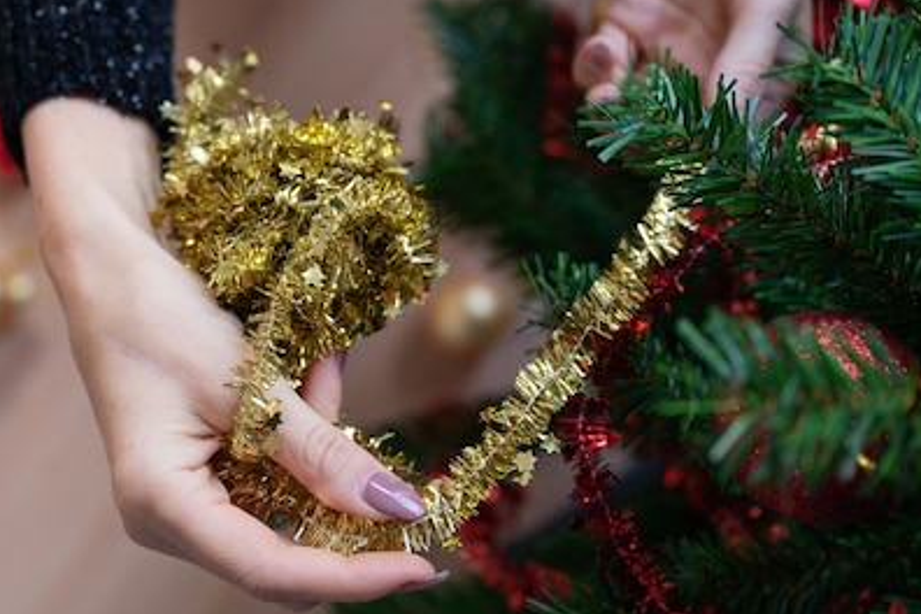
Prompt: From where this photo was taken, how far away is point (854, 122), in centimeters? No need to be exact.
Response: 69 cm

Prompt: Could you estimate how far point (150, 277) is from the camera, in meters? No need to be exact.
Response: 0.83 m

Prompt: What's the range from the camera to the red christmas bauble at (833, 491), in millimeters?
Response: 730 mm

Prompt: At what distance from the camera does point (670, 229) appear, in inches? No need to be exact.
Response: 30 in

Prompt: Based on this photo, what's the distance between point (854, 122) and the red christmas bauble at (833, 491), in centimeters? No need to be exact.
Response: 14 cm

